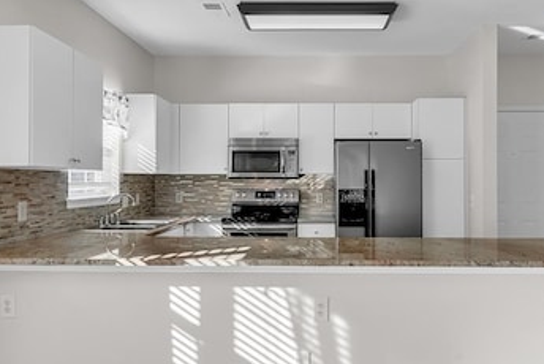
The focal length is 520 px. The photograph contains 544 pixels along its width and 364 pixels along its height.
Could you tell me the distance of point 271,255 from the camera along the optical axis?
98.3 inches

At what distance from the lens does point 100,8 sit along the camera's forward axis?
3968mm

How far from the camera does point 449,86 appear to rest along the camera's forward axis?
5268 mm

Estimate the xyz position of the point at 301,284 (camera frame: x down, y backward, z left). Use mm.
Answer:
(490, -2517, -143)

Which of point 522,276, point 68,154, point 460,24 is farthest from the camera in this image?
point 460,24

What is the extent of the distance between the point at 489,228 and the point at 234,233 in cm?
227

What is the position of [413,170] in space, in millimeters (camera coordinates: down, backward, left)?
(-108, -4672, -1283)

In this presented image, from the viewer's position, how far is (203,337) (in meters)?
2.56

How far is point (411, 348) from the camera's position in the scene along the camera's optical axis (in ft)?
8.21

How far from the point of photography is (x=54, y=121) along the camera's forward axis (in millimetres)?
2835

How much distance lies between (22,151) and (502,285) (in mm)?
2434

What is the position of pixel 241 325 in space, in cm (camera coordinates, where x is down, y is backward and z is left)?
(69, -254, 15)

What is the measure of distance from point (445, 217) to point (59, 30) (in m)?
3.48

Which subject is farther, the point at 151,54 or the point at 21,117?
the point at 151,54

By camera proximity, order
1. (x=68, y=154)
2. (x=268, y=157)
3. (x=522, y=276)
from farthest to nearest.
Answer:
(x=268, y=157)
(x=68, y=154)
(x=522, y=276)

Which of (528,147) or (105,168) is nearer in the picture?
(105,168)

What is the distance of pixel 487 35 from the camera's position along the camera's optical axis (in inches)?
168

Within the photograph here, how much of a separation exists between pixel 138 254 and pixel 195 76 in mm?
3370

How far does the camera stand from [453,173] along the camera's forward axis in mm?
4715

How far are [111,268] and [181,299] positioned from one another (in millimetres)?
365

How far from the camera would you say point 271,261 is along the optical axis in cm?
239

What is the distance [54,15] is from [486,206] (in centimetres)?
353

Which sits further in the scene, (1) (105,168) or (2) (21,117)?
(1) (105,168)
